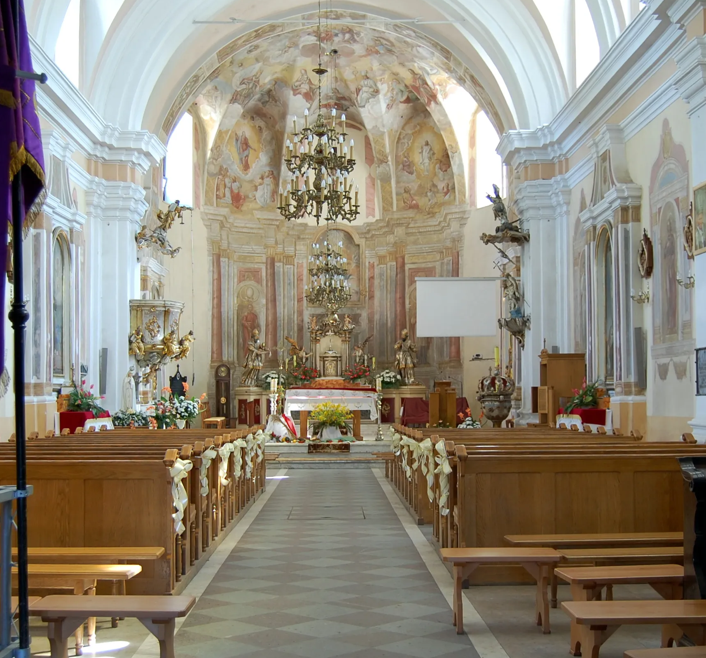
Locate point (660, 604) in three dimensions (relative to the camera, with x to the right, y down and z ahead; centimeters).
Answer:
(123, 110, 360)

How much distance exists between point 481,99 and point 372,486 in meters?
10.3

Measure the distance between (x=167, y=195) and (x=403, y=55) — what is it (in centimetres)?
694

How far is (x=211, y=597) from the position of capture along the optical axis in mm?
5626

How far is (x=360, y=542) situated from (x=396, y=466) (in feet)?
15.0

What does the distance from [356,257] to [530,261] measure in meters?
9.27

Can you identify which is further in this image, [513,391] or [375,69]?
[375,69]

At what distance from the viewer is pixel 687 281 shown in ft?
34.7

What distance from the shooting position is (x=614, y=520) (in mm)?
6001

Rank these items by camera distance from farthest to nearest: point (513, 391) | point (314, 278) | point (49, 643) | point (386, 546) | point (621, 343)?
point (314, 278)
point (513, 391)
point (621, 343)
point (386, 546)
point (49, 643)

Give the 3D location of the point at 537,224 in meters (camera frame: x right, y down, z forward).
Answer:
(3.55, -2.00, 17.29)

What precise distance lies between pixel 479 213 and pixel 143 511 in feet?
61.5

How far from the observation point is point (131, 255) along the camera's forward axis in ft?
55.2

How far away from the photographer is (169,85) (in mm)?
18395

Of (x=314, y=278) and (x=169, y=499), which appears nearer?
(x=169, y=499)

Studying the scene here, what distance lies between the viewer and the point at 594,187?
1417cm

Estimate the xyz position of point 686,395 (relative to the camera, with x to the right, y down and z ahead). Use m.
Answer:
(4.02, 0.80, 10.85)

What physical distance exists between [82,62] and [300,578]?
12410 mm

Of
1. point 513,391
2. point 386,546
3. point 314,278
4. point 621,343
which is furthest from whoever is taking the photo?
point 314,278

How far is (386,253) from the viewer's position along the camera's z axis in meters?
25.4

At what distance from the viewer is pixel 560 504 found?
236 inches

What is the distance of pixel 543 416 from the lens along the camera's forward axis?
596 inches

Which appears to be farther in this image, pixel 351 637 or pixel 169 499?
pixel 169 499
